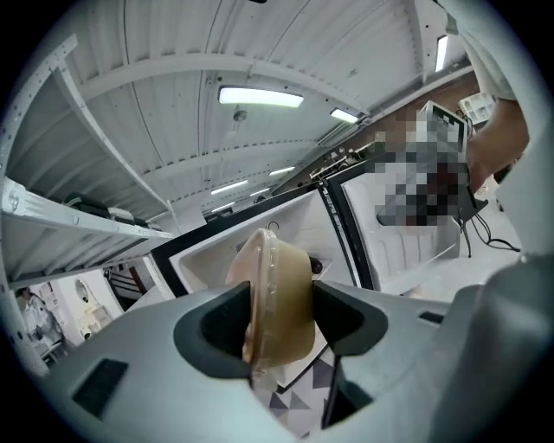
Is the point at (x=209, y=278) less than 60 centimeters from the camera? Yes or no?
Yes.

